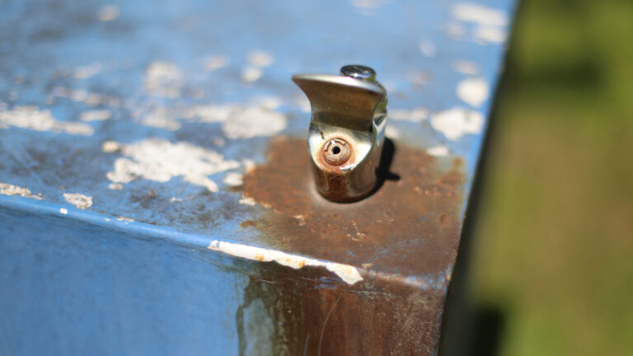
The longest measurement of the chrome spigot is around 63 mm.
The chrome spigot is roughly 35 mm across.
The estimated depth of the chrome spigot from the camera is 393 mm.
